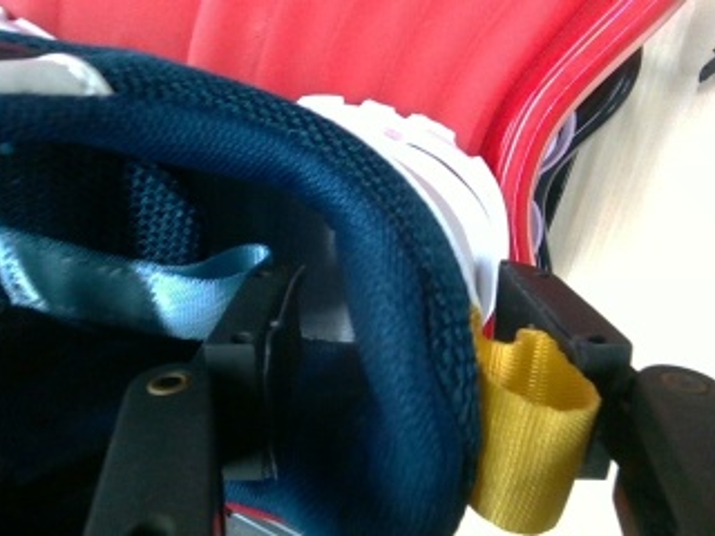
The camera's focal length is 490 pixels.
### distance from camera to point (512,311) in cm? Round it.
10 cm

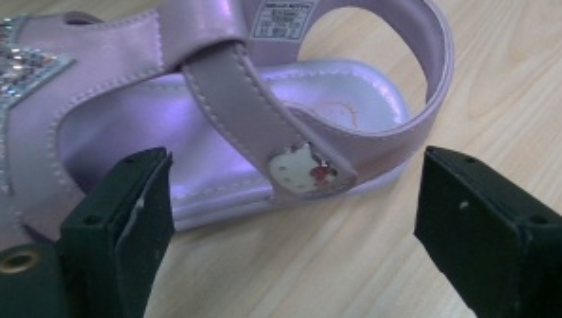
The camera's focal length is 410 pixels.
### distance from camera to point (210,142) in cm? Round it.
13 cm

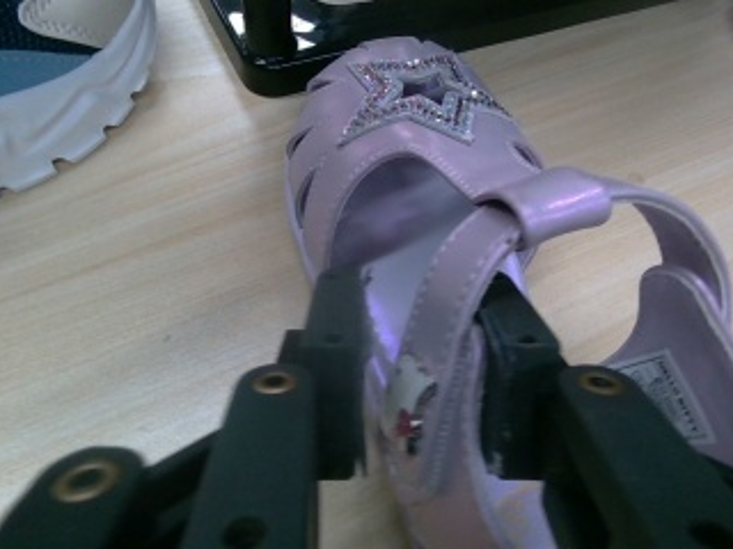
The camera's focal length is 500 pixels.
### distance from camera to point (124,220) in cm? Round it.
15 cm

